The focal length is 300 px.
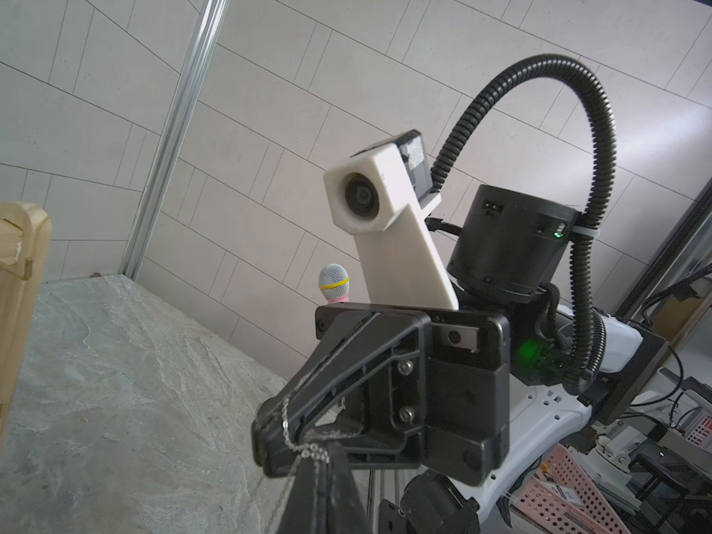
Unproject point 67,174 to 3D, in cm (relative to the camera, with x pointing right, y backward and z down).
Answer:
(-51.9, -50.4, -15.6)

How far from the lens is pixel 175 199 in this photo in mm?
700

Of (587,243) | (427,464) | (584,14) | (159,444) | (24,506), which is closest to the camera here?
(427,464)

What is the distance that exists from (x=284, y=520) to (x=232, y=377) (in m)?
0.57

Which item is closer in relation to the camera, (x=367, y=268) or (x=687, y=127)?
(x=367, y=268)

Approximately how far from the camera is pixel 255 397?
0.55 m

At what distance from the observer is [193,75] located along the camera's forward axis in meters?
0.65

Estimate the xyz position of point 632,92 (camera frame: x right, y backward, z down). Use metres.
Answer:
(0.480, -0.598, -0.286)

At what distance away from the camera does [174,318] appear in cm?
63.1

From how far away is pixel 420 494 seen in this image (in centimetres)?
37.7

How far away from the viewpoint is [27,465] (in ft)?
0.90

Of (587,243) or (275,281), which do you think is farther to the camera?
(275,281)

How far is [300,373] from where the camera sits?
0.12m

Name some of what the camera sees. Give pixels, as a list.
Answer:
- pink perforated basket (562, 490)

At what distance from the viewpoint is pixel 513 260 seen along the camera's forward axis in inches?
7.77

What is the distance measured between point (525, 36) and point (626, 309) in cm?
51.0

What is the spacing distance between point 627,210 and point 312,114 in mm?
628

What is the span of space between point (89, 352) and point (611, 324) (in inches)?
26.66
